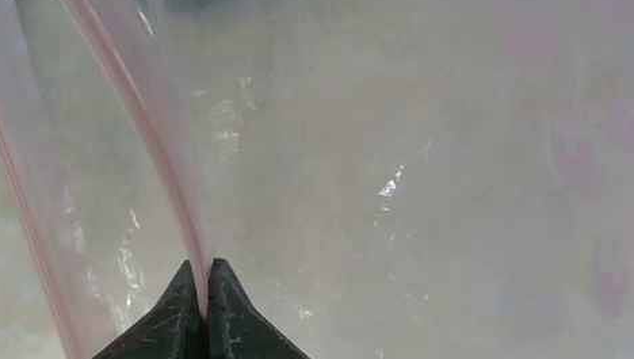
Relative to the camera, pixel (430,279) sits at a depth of 28.1 cm.
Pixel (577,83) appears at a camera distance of 27.8 cm.
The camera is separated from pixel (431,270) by 28.2 cm.
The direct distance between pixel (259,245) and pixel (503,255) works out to 11.2 cm.
